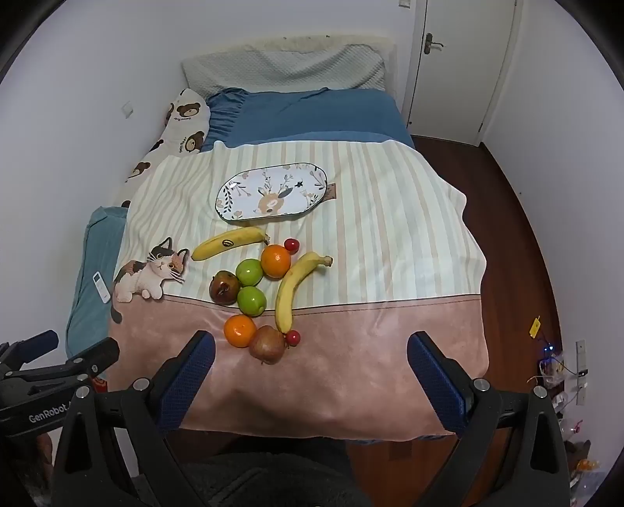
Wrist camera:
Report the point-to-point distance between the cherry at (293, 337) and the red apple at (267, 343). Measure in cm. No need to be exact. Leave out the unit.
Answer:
5
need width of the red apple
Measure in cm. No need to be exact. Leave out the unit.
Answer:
6
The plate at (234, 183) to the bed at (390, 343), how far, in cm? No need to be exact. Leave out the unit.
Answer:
53
